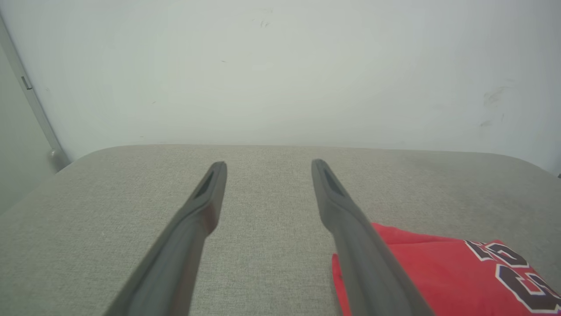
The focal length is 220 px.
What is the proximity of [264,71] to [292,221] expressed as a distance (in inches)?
17.18

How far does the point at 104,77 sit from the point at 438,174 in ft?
2.798

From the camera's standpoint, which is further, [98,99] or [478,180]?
[98,99]

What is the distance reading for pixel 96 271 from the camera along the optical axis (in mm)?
221

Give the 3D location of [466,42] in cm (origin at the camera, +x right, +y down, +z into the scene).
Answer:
(52.2, -30.4, 57.1)

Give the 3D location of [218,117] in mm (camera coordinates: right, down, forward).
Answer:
(-182, -101, 648)

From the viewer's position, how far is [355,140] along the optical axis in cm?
70.6

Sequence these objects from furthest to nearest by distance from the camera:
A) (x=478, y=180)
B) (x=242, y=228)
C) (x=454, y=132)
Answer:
1. (x=454, y=132)
2. (x=478, y=180)
3. (x=242, y=228)

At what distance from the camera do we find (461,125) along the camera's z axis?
0.696m

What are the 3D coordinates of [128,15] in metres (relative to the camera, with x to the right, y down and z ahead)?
(-0.372, -0.334, 0.509)

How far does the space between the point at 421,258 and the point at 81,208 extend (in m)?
0.444

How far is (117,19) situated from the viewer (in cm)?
51.2

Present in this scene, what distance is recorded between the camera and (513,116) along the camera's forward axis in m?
0.688

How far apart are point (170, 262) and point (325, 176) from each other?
6.4 centimetres

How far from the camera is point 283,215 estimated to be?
0.299 metres

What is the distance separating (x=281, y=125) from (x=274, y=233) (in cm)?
43.6

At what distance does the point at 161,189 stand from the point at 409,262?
34.9cm

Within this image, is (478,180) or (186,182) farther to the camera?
(478,180)

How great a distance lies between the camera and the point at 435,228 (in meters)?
0.289

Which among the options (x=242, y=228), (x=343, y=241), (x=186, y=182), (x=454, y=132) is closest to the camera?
(x=343, y=241)

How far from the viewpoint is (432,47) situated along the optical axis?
0.575 m

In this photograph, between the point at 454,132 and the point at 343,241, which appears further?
the point at 454,132

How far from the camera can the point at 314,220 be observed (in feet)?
0.961
